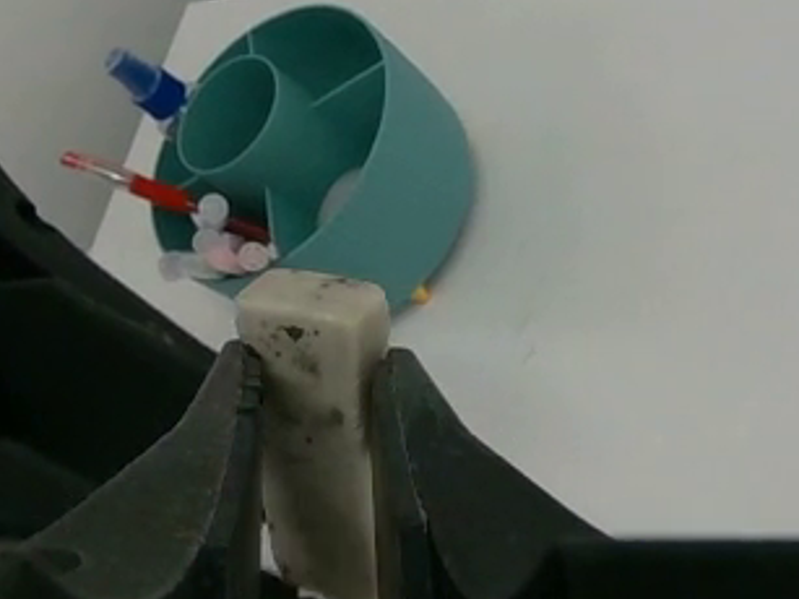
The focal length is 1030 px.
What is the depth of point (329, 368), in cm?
13.9
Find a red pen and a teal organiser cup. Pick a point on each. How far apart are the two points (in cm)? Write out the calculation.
Red pen: pixel (170, 199), depth ≈ 50.0 cm
Teal organiser cup: pixel (297, 95), depth ≈ 46.4 cm
Gap across the image ≈ 7.9 cm
Depth gap = 50.0 - 46.4 = 3.6 cm
Straight-line distance = √(gap across the image² + depth gap²) = √(7.9² + 3.6²) = 8.7 cm
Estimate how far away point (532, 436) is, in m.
0.442
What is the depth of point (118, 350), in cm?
18.0
